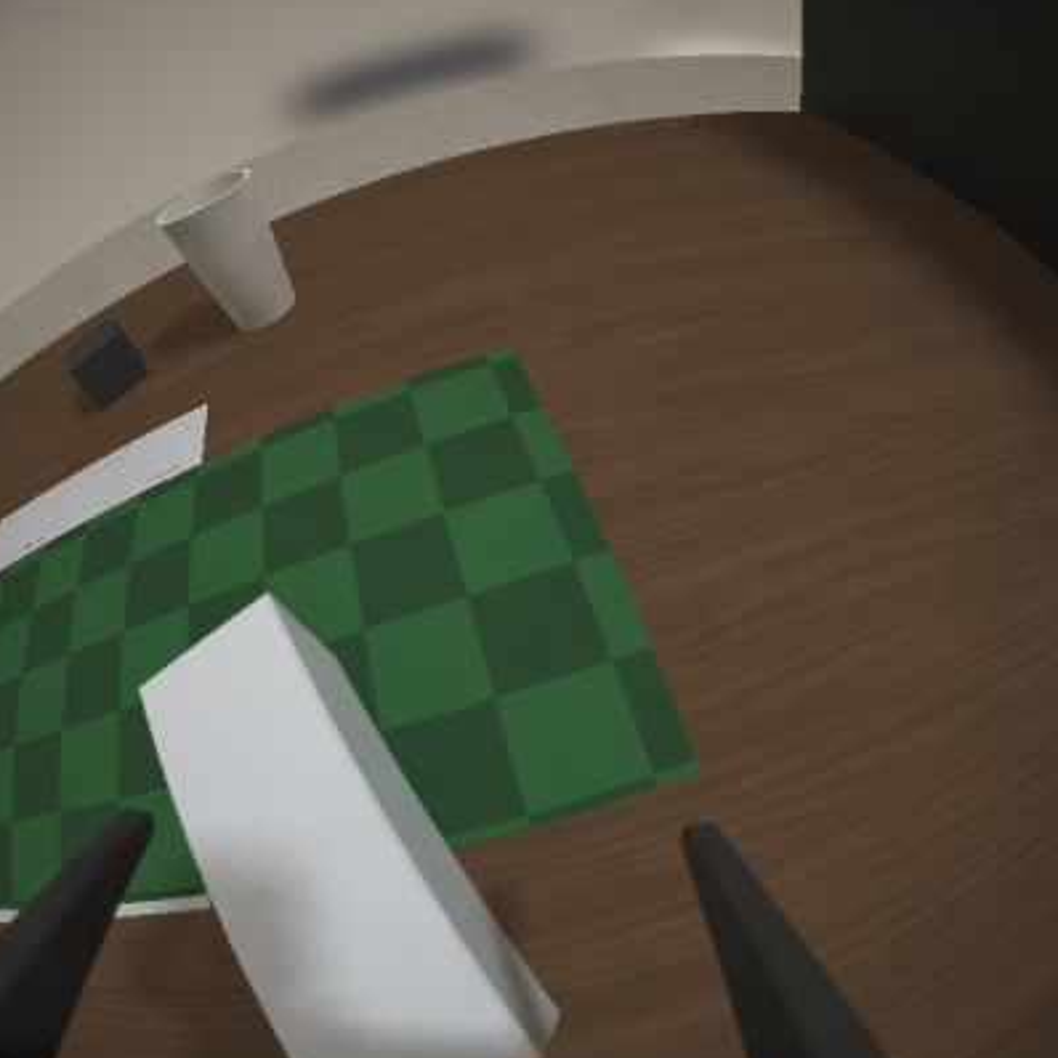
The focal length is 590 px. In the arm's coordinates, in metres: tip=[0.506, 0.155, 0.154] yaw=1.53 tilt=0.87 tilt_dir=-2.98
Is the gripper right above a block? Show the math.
Block: pixel (336, 881)
Where the gripper would land, going straight down: (499, 866)
Error right in the picture ≈ -0.032 m
Error up in the picture ≈ -0.007 m
Picture right, in the arm's axes = (cos(yaw), sin(yaw)) = (cos(1.53), sin(1.53)) = (0.041, 0.999)
Picture up, in the arm's axes = (-sin(yaw), cos(yaw)) = (-0.999, 0.041)
Move = error right · picture right + error up · picture up = -0.032 · (0.041, 0.999) + (-0.007) · (-0.999, 0.041) = (0.006, -0.032) m
Goal = tip + move = (0.506, 0.155) + (0.006, -0.032) = (0.512, 0.123) m
Distance to move = √(0.006² + (-0.032)²) = 0.033 m
Lined up (within 0.02 m)? 0.033 ≥ 0.02, so no
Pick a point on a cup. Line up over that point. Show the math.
Cup: pixel (232, 248)
Where the gripper would land, going straight down: (499, 866)
Error right in the picture ≈ -0.151 m
Error up in the picture ≈ 0.338 m
Picture right, in the arm's axes = (cos(yaw), sin(yaw)) = (cos(1.53), sin(1.53)) = (0.041, 0.999)
Picture up, in the arm's axes = (-sin(yaw), cos(yaw)) = (-0.999, 0.041)
Move = error right · picture right + error up · picture up = -0.151 · (0.041, 0.999) + 0.338 · (-0.999, 0.041) = (-0.344, -0.137) m
Goal = tip + move = (0.506, 0.155) + (-0.344, -0.137) = (0.162, 0.018) m
Distance to move = √((-0.344)² + (-0.137)²) = 0.370 m
Lined up before the move (within 0.02 m)? 0.370 ≥ 0.02, so no
